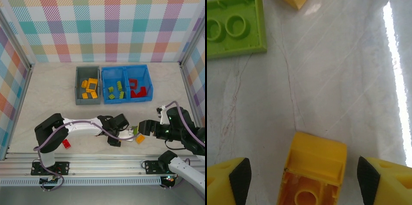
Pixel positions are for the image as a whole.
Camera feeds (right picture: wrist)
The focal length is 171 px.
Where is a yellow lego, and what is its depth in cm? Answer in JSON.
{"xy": [311, 169], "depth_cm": 9.1}
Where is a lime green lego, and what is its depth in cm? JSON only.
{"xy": [216, 28], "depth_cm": 10.6}
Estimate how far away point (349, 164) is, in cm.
10.9
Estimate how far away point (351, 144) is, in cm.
10.8
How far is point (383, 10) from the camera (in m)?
0.098
